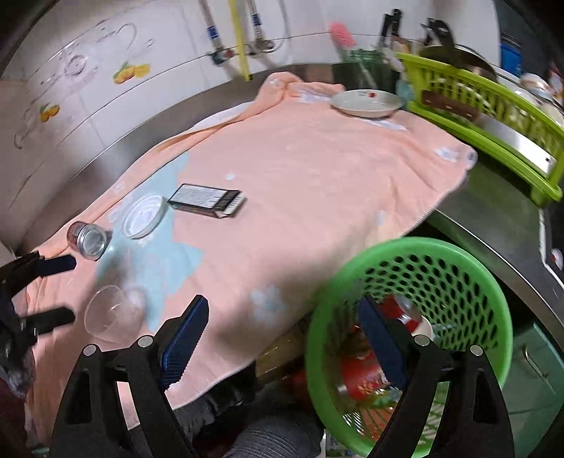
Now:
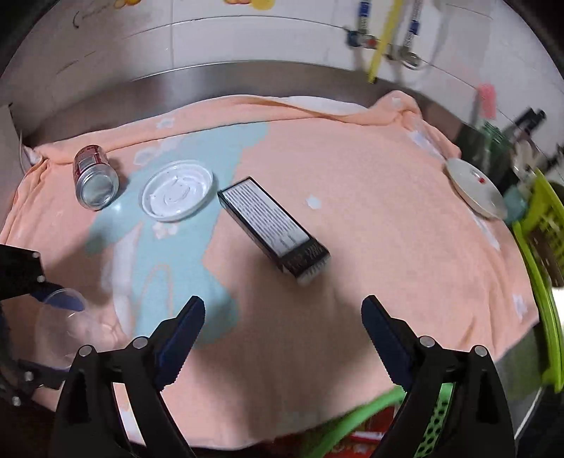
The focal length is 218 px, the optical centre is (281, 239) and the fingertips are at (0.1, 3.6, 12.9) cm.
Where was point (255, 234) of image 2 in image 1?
[196, 207]
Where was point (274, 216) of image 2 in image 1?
[203, 192]
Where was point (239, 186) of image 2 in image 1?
[178, 191]
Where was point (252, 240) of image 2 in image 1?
[196, 212]
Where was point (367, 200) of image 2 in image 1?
[268, 156]
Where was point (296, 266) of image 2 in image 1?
[222, 206]
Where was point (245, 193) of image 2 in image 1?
[183, 192]
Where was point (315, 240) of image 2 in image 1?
[231, 190]
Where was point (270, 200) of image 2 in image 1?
[199, 187]
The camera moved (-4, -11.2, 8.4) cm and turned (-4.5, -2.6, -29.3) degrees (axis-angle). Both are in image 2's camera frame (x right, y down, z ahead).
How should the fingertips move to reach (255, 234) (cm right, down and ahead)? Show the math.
Match in image 1: (196, 207)
Lens distortion: too large to triangulate
Estimated depth: about 19.8 cm
Right of the camera = (x - centre x) * depth / focal length = (255 - 281) * 19.8 / 218 = -2.4 cm
Down from the camera = (y - centre y) * depth / focal length = (234 - 239) * 19.8 / 218 = -0.5 cm
Offset = (right, down, depth) - fingertips = (-2.4, -0.5, 19.8) - (0.1, 3.6, 12.9) = (-2.5, -4.1, 6.9) cm
Between the fingers? no
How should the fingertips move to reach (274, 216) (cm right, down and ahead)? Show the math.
Match in image 1: (203, 192)
Lens distortion: too large to triangulate
Estimated depth: about 21.1 cm
Right of the camera = (x - centre x) * depth / focal length = (274 - 281) * 21.1 / 218 = -0.7 cm
Down from the camera = (y - centre y) * depth / focal length = (216 - 239) * 21.1 / 218 = -2.2 cm
Offset = (right, down, depth) - fingertips = (-0.7, -2.2, 21.1) - (0.1, 3.6, 12.9) = (-0.8, -5.8, 8.2) cm
Between the fingers? no
